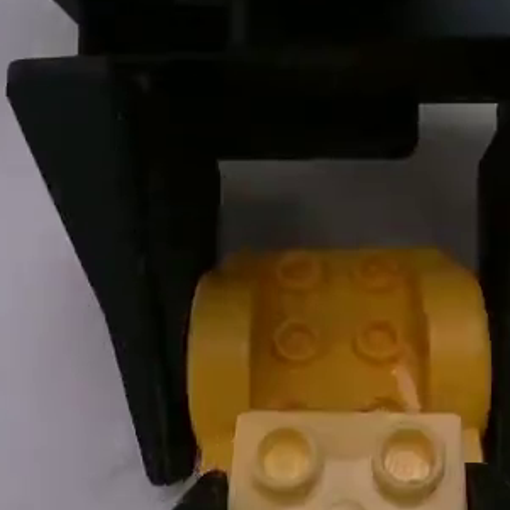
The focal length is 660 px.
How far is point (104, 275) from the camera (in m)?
0.11
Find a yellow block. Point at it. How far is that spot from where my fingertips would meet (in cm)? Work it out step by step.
Where the fingertips would meet: at (350, 505), depth ≈ 9.5 cm
Yellow block: at (319, 331), depth ≈ 11.8 cm
Ahead = object depth - fingertip depth = 11.8 - 9.5 = 2.3 cm
Right of the fingertips ≈ -0.5 cm
Down from the fingertips ≈ -2.3 cm
Distance = √(ahead² + right² + down²) = √(2.3² + (-0.5)² + (-2.3)²) = 3.3 cm
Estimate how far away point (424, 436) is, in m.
0.09
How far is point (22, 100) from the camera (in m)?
0.11
